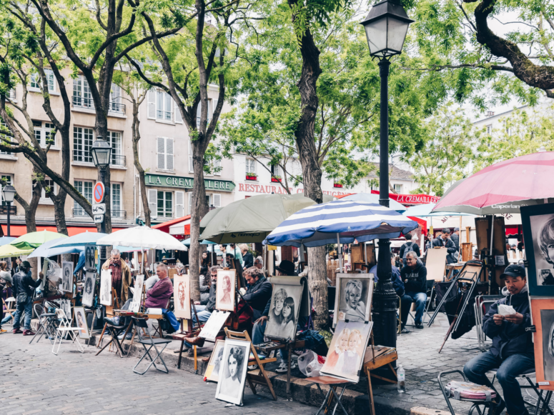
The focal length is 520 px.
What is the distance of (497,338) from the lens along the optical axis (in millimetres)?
4982

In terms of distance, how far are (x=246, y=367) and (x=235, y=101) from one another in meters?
13.2

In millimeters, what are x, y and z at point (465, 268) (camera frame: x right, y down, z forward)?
(3207, 1049, 8777)

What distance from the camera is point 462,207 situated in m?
8.60

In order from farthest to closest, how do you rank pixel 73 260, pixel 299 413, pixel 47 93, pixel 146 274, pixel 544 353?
pixel 73 260
pixel 47 93
pixel 146 274
pixel 299 413
pixel 544 353

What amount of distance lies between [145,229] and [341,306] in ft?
20.2

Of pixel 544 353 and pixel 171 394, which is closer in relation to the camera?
pixel 544 353

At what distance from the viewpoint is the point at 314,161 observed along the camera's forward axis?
8465 mm

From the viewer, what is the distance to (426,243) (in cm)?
1868

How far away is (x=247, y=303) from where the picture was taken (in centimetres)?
806

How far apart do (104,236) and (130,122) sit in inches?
859

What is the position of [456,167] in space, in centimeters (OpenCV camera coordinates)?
(1043, -233, 2992)

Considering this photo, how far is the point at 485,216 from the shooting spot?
30.1ft

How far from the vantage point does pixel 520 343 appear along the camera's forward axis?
15.5 feet

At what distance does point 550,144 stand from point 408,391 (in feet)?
86.1

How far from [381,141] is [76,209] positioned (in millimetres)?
27025

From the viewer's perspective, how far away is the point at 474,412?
4.91m

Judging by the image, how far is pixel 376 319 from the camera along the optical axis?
20.3 feet

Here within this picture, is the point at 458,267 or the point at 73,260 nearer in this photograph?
the point at 458,267

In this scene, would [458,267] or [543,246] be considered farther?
[458,267]

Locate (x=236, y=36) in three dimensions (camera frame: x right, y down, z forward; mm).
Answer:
(-1190, -5024, 15217)

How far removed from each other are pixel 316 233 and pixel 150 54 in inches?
474

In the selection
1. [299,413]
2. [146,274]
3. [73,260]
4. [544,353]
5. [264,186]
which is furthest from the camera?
[264,186]
